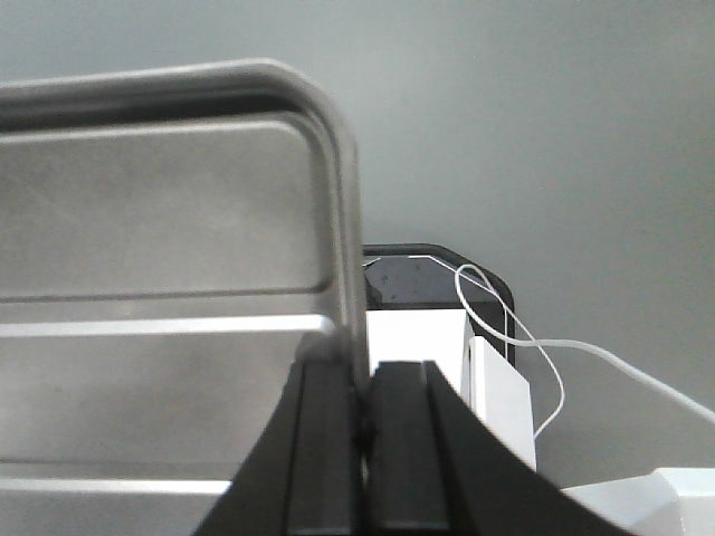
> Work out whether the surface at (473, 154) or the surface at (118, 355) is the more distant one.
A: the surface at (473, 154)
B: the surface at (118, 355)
A
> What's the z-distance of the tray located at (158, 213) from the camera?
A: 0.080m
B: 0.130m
B
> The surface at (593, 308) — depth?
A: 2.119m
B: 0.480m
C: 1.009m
C
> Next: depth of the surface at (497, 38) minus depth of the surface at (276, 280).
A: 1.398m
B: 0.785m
B
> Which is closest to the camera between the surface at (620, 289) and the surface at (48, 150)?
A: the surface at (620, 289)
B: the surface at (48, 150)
B
